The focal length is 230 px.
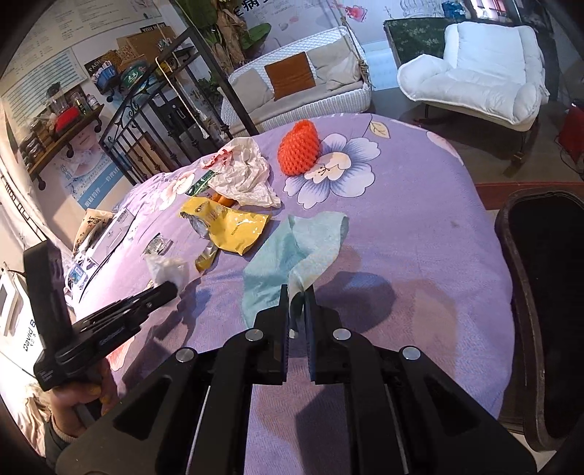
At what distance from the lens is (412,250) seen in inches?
6.33

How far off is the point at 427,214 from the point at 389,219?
0.04 m

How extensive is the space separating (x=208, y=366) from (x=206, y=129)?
1.11m

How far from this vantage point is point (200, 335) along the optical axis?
7.58 inches

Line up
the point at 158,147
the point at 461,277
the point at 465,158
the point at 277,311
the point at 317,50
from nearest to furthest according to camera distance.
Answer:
the point at 277,311 → the point at 461,277 → the point at 465,158 → the point at 158,147 → the point at 317,50

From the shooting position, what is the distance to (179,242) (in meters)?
0.35

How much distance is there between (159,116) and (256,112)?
745mm

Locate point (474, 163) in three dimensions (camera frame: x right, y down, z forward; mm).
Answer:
(844, -343, 773)

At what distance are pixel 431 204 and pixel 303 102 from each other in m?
1.26

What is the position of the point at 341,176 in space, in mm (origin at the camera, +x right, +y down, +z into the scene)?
(55, -73, 265)

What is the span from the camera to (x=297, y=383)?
12.8 centimetres

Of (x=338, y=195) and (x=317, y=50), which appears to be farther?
(x=317, y=50)

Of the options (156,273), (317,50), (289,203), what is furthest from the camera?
(317,50)

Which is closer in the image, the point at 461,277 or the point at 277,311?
the point at 277,311

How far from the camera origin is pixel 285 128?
41.6 centimetres

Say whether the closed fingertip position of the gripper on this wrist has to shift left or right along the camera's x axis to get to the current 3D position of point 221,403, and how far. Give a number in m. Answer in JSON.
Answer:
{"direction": "left", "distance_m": 0.021}

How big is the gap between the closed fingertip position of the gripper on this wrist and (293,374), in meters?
0.06

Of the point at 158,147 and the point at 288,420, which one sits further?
the point at 158,147

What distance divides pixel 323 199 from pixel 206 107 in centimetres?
230.6

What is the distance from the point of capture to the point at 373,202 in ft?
0.71

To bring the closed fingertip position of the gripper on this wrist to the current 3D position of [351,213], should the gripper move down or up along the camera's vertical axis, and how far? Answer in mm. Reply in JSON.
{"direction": "up", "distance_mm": 60}

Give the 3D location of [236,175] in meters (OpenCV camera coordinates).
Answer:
(-0.086, -0.087, 0.306)

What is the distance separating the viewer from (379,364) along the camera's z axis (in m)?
0.06

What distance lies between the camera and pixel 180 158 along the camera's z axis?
3.801 ft

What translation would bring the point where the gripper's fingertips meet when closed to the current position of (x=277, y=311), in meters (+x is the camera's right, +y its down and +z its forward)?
(-0.009, -0.004, -0.036)

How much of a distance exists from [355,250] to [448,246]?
0.08 m

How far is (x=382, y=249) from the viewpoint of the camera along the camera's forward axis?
0.582 ft
